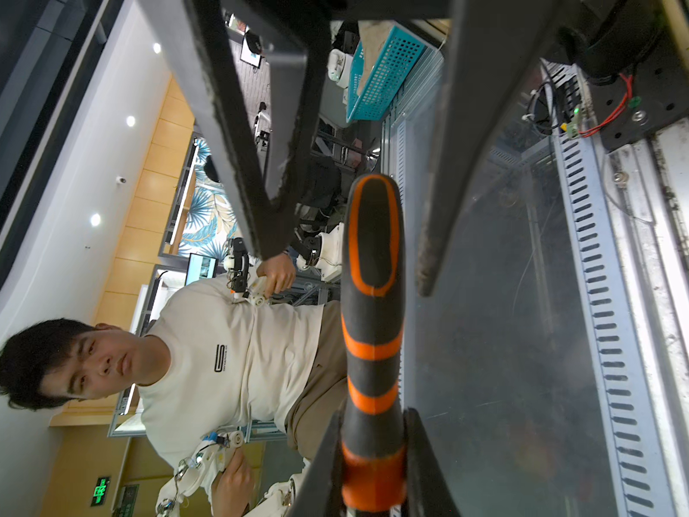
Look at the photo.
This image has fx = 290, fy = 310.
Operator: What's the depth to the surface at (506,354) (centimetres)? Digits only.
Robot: 35.6
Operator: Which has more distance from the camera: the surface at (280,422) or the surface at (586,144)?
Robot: surface at (280,422)
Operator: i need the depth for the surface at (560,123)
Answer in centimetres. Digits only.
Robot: 34.2
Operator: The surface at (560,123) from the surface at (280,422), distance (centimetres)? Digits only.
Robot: 96.4
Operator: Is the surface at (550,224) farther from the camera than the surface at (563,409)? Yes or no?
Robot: Yes
